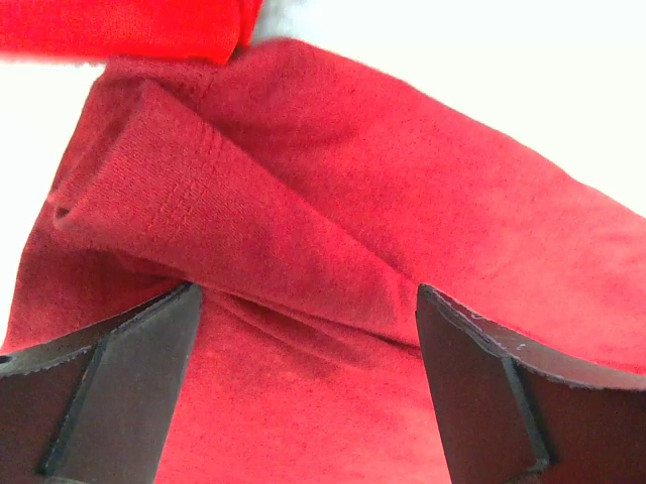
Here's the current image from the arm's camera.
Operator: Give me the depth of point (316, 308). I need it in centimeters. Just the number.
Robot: 15.1
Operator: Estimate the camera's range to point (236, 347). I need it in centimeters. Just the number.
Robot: 16.0
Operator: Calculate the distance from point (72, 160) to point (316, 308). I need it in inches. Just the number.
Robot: 3.7
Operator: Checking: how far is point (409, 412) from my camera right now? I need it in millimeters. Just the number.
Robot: 194
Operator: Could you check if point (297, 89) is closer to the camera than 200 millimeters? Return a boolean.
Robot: True
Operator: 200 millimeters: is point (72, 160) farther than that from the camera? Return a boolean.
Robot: False
